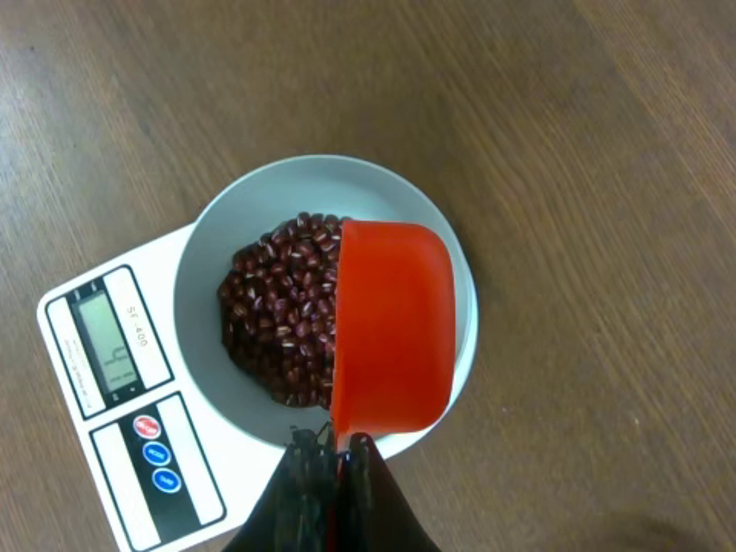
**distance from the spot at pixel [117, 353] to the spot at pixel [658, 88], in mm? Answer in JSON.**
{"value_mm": 352}

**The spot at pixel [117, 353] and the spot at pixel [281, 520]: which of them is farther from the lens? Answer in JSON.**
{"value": "spot at pixel [117, 353]"}

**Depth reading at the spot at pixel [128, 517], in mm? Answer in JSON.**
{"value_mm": 247}

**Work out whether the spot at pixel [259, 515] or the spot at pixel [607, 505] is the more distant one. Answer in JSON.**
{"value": "spot at pixel [607, 505]"}

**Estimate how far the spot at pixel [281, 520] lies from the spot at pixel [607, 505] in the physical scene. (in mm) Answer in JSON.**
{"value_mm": 270}

